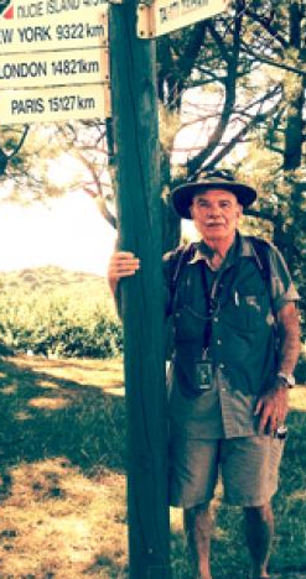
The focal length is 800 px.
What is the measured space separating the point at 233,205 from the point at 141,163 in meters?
0.47

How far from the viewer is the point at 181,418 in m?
3.52

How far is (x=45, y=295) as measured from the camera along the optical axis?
17.8 meters

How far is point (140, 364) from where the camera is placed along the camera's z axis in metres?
3.50

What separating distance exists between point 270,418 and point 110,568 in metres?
1.53

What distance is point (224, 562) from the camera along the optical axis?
4.31 metres

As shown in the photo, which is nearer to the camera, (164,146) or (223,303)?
(223,303)

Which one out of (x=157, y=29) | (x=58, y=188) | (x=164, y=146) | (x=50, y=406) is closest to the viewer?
(x=157, y=29)

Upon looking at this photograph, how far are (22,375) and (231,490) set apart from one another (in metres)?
6.02

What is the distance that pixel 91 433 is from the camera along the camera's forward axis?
21.9 feet

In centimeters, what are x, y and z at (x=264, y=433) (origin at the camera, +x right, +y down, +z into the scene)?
(49, 63, 349)

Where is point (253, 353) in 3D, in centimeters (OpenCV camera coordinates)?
(44, 28, 351)

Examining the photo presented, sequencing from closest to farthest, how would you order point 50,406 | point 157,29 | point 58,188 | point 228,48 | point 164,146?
point 157,29 < point 50,406 < point 164,146 < point 228,48 < point 58,188

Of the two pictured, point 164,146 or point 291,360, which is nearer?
point 291,360

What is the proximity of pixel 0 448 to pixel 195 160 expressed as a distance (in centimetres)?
636

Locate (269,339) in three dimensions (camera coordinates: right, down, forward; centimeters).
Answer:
(52, 22, 357)

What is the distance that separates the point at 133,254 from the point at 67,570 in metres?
1.97

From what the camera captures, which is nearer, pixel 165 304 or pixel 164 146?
pixel 165 304

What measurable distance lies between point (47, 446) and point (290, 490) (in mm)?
2053

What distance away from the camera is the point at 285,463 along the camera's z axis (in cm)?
603

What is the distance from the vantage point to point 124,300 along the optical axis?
3.50 metres

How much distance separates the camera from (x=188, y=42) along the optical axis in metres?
11.6

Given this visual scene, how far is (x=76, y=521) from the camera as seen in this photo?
505cm
